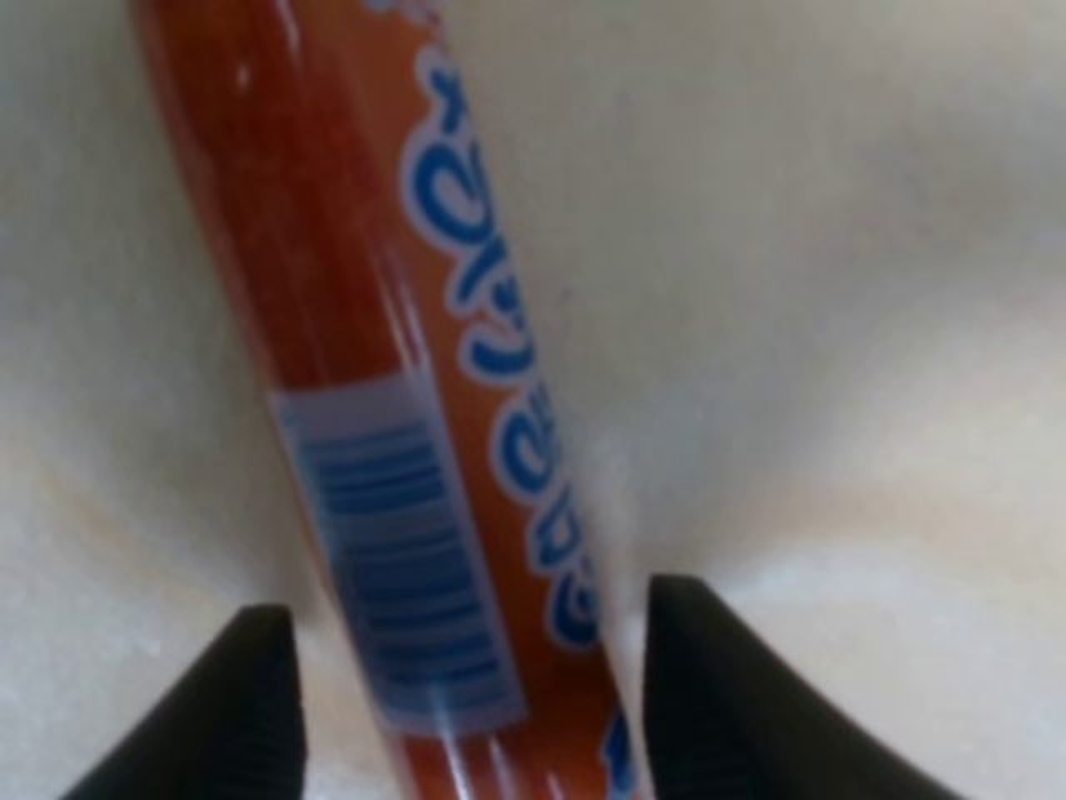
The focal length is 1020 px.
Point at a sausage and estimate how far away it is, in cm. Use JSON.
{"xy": [333, 252], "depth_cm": 8.9}
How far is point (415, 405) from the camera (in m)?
0.093
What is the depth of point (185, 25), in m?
0.086
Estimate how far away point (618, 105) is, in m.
0.111
